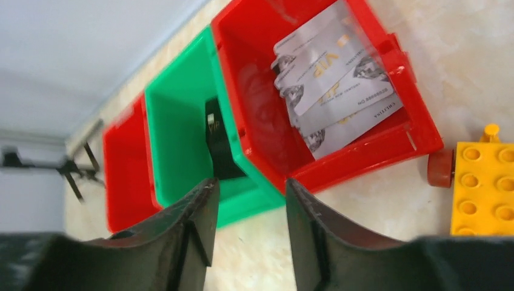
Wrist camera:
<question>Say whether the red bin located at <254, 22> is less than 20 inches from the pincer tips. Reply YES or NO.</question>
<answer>YES</answer>
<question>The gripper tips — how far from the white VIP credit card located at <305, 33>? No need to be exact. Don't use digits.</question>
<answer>seven inches</answer>
